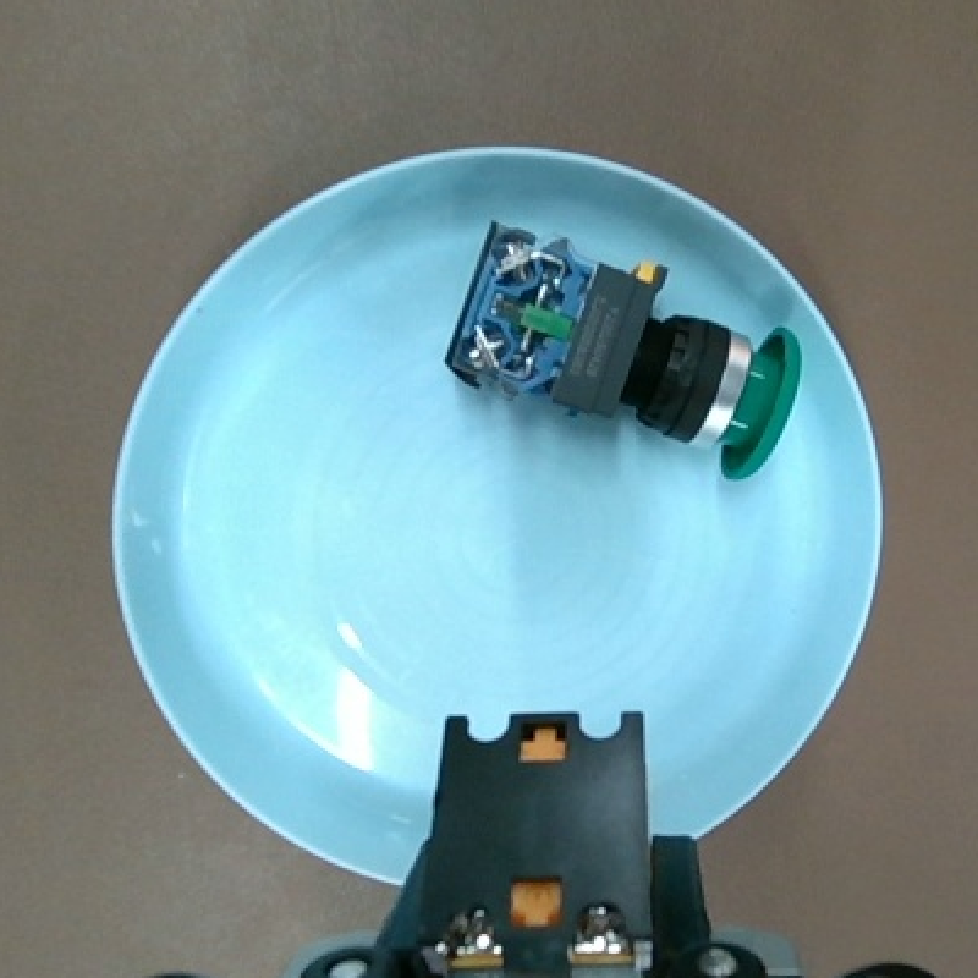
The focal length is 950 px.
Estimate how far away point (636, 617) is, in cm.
25.5
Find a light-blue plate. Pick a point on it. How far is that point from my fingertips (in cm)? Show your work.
Where the fingertips would meet: at (560, 891), depth ≈ 16.4 cm
Light-blue plate: at (370, 548), depth ≈ 23.8 cm
Forward = object depth - fingertip depth = 23.8 - 16.4 = 7.4 cm
Right of the fingertips ≈ -5.2 cm
Down from the fingertips ≈ -5.8 cm
Distance = √(forward² + right² + down²) = √(7.4² + (-5.2)² + (-5.8)²) = 10.7 cm
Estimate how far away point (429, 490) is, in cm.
23.8
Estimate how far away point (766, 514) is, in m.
0.253
